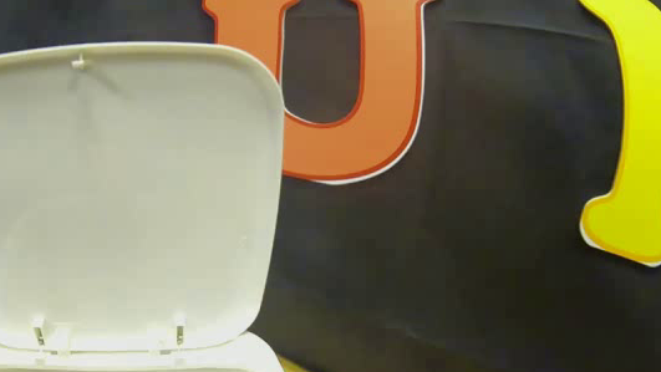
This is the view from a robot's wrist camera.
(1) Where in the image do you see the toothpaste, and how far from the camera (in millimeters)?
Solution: I can't spot any toothpaste.
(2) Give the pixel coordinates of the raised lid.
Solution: (106, 189)
